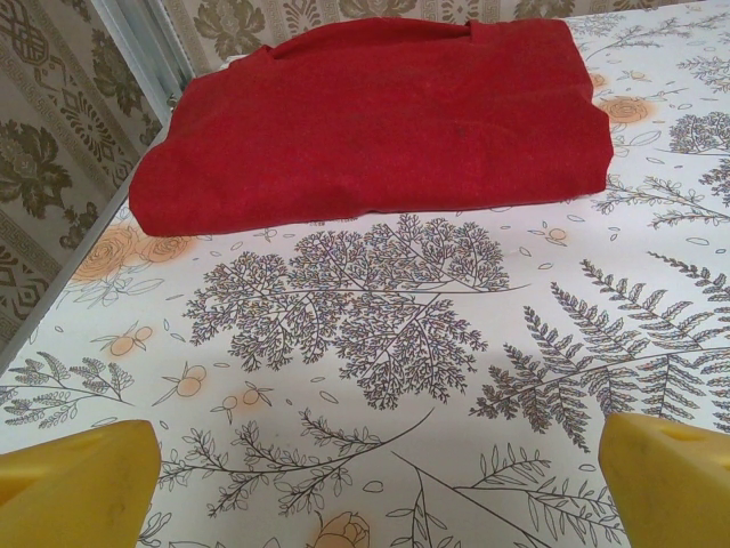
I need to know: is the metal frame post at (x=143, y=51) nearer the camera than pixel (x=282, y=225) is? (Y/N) N
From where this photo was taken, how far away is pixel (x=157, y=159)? approx. 0.247 m
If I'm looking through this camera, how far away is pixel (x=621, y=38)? approx. 0.322 m
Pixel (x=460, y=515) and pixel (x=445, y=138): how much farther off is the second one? approx. 0.075 m
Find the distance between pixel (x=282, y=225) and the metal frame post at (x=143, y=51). approx. 0.290 m
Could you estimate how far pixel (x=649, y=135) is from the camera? approx. 0.247 m
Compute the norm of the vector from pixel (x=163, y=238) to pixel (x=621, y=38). approx. 0.346 m
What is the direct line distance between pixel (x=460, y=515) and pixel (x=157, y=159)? approx. 0.230 m
